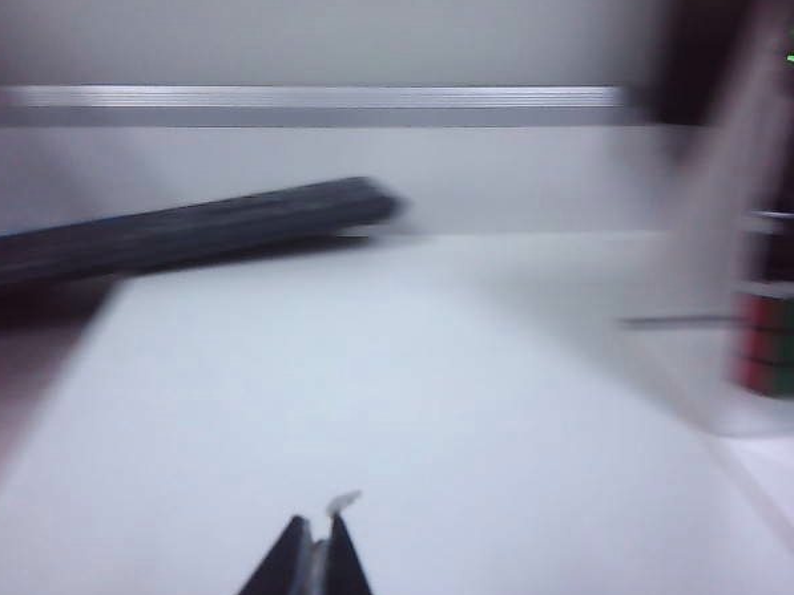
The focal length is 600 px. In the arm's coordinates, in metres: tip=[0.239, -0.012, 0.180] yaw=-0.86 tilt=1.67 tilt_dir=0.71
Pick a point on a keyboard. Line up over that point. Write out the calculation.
Keyboard: at (170, 234)
Spot straight below the gripper: below the picture
Error right in the picture ≈ -0.144 m
Error up in the picture ≈ 0.357 m
Picture right, in the arm's axes = (cos(yaw), sin(yaw)) = (cos(-0.86), sin(-0.86)) = (0.652, -0.758)
Picture up, in the arm's axes = (-sin(yaw), cos(yaw)) = (0.758, 0.652)
Move = error right × picture right + error up × picture up = -0.144 × (0.652, -0.758) + 0.357 × (0.758, 0.652) = (0.177, 0.342) m
Target = tip + move = (0.239, -0.012) + (0.177, 0.342) = (0.416, 0.330) m
Distance to move = √(0.177² + 0.342²) = 0.385 m
Lined up before moving (within 0.02 m)? 0.385 ≥ 0.02, so no
